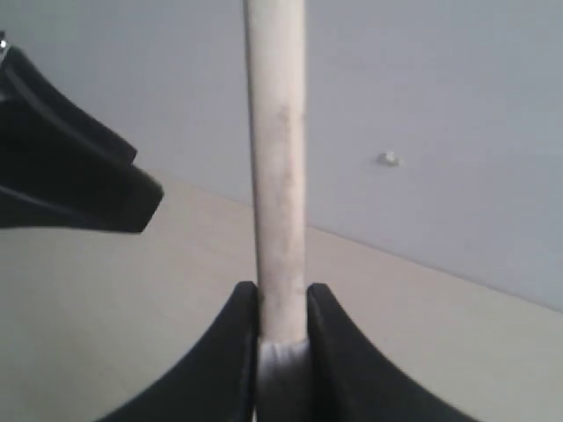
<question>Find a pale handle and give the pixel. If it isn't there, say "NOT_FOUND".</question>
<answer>277,177</answer>
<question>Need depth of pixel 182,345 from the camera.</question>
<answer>Relative to the camera, pixel 182,345 sits at a depth of 45cm.</answer>
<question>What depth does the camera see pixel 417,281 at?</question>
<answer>The range from the camera to pixel 417,281 is 48cm.</answer>
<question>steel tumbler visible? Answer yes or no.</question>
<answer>No.</answer>
